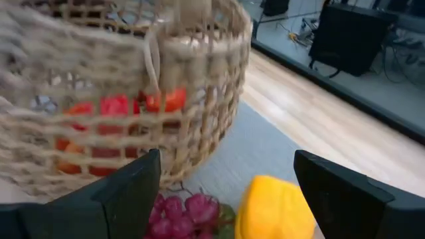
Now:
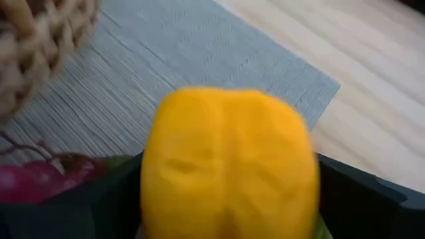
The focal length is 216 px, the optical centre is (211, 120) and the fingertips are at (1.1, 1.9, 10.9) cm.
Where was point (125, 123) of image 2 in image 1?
[221, 188]
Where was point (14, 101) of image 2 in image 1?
[191, 167]
